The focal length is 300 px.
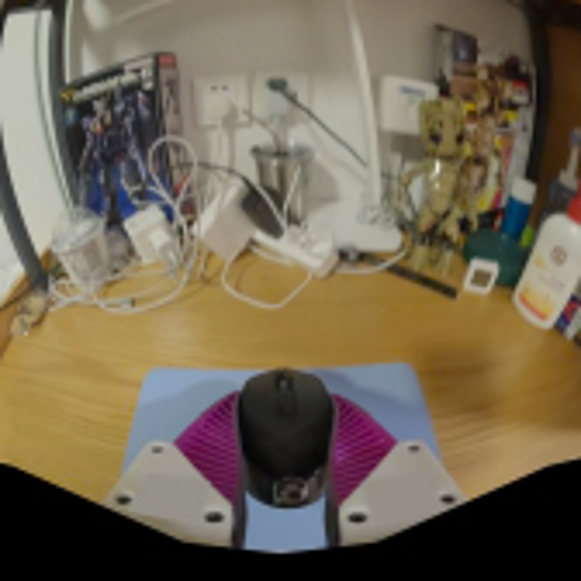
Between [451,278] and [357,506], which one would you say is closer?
[357,506]

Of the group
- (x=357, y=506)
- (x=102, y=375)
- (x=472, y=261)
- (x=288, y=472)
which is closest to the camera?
(x=357, y=506)

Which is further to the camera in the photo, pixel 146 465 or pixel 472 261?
pixel 472 261

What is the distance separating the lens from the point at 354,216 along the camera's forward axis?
0.479m

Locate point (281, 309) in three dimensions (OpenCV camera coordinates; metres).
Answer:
(-0.010, 0.022, 0.349)

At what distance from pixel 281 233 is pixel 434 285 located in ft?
0.715

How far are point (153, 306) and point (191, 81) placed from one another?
352mm

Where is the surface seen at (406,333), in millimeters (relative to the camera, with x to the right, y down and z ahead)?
(128, 48, 315)

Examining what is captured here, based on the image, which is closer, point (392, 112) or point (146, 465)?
point (146, 465)

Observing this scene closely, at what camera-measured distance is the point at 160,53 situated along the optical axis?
0.294m

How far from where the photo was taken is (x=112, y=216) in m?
0.444

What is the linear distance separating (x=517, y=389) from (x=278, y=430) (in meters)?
0.283

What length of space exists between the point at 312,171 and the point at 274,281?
22.5 cm

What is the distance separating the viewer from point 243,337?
0.318m

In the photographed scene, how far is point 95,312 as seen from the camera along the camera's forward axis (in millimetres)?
343

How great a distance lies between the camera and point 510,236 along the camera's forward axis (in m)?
0.414

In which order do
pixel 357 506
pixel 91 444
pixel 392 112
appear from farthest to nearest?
pixel 392 112
pixel 91 444
pixel 357 506

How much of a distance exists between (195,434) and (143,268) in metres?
0.367

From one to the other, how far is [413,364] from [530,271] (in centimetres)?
21.3

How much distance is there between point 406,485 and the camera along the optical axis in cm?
7.6

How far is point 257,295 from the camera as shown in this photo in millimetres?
368

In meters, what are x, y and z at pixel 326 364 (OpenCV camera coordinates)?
(0.036, 0.073, 0.289)

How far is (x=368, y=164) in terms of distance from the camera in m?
0.419
